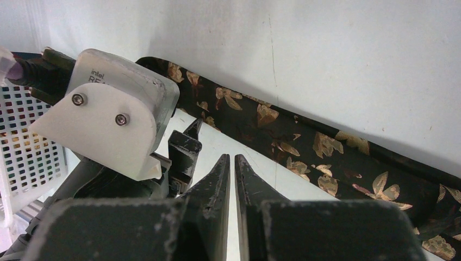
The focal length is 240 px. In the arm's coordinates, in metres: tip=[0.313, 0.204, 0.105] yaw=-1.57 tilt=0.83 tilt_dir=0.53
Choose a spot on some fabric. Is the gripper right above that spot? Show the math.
Fabric: pixel (356, 169)
Where the gripper would land: (274, 134)
Error right in the image ≈ 0.071 m
Error up in the image ≈ -0.024 m
Image right, in the arm's axes = (cos(yaw), sin(yaw)) = (cos(-1.57), sin(-1.57)) = (0.001, -1.000)
Image up, in the arm's axes = (-sin(yaw), cos(yaw)) = (1.000, 0.001)
Move = error right × image right + error up × image up = 0.071 × (0.001, -1.000) + (-0.024) × (1.000, 0.001) = (-0.024, -0.071) m
Target = tip + move = (0.313, 0.204) + (-0.024, -0.071) = (0.289, 0.133) m
Distance to move = √((-0.024)² + (-0.071)²) = 0.075 m
Lined up (within 0.02 m)? 0.075 ≥ 0.02, so no
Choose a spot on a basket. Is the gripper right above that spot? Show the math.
Basket: pixel (32, 162)
Where the gripper would land: (274, 134)
Error right in the image ≈ -0.369 m
Error up in the image ≈ -0.069 m
Image right, in the arm's axes = (cos(yaw), sin(yaw)) = (cos(-1.57), sin(-1.57)) = (0.001, -1.000)
Image up, in the arm's axes = (-sin(yaw), cos(yaw)) = (1.000, 0.001)
Move = error right × image right + error up × image up = -0.369 × (0.001, -1.000) + (-0.069) × (1.000, 0.001) = (-0.069, 0.369) m
Target = tip + move = (0.313, 0.204) + (-0.069, 0.369) = (0.244, 0.573) m
Distance to move = √((-0.069)² + 0.369²) = 0.375 m
Lined up (within 0.02 m)? 0.375 ≥ 0.02, so no
